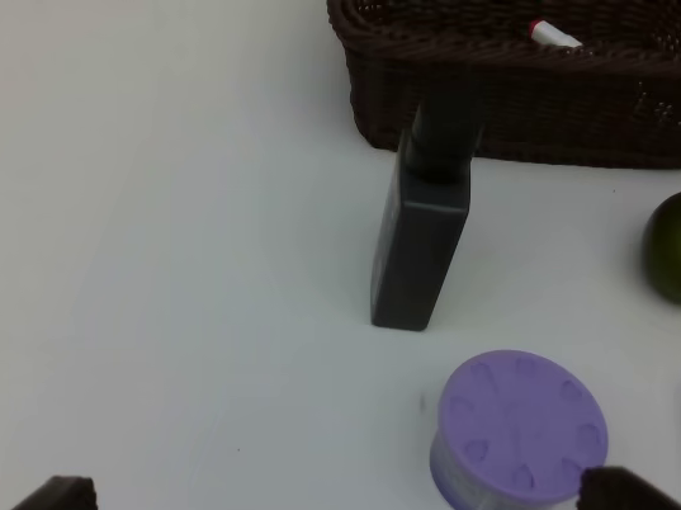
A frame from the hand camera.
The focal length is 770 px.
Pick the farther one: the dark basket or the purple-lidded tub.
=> The dark basket.
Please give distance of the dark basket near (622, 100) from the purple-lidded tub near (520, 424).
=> 23.4 cm.
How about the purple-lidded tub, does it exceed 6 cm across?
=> Yes.
